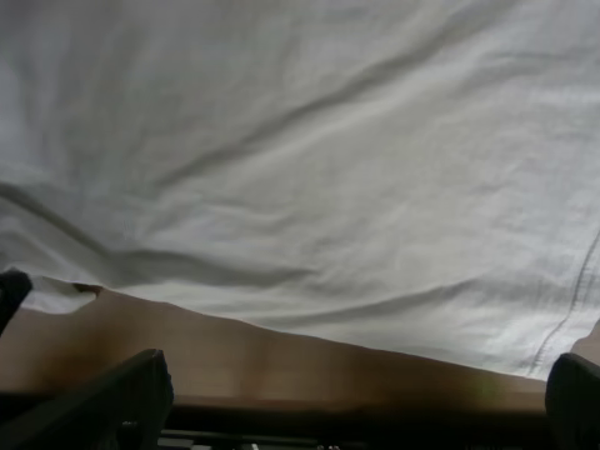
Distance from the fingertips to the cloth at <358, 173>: 16.7 centimeters.
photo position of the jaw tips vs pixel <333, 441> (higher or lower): Higher.
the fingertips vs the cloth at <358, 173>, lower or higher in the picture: Lower.
